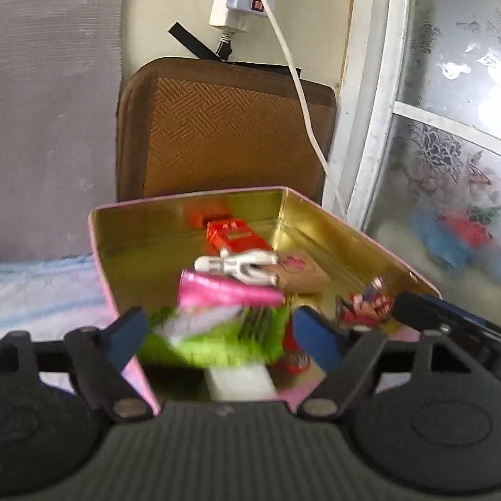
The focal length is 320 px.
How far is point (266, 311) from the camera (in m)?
0.258
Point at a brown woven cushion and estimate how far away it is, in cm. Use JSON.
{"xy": [196, 125], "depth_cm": 37.9}
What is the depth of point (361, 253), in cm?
38.3
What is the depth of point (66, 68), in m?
0.285
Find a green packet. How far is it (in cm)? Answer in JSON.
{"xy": [194, 336], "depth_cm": 23.0}
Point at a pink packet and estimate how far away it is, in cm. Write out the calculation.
Position in the image: (199, 290)
Edge pixels: (178, 288), (276, 288)
Apparent span = 276 - 178 = 98 px
Actual span ~ 9.1 cm
Depth = focal length * actual span / apparent span = 320 * 9.1 / 98 = 29.7 cm
